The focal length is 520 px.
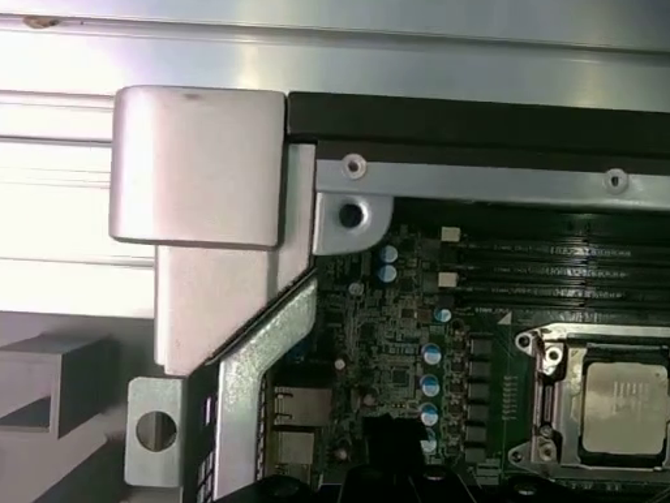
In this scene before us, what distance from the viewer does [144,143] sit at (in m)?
0.097

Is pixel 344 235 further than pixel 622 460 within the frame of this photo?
No

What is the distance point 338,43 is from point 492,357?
0.174 metres

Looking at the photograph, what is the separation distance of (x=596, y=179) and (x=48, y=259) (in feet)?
0.847

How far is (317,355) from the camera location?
0.250 m

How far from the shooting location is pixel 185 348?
102mm

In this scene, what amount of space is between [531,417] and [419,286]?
0.273 feet

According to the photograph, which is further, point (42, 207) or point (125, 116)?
point (42, 207)

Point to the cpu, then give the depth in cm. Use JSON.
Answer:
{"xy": [623, 408], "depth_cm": 23.6}

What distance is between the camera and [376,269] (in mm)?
245

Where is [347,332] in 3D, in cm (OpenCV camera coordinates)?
(0.6, 3.9, 24.9)

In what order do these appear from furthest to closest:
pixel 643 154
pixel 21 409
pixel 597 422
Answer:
pixel 21 409 → pixel 597 422 → pixel 643 154

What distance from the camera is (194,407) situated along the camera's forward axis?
115 millimetres

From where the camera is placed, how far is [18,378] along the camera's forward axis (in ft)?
0.860

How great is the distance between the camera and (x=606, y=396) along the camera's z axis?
236 mm

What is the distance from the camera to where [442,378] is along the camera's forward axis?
0.811 ft

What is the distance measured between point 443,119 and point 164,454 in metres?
0.091

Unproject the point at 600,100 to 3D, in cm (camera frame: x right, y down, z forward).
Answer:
(14.0, -7.9, 26.1)
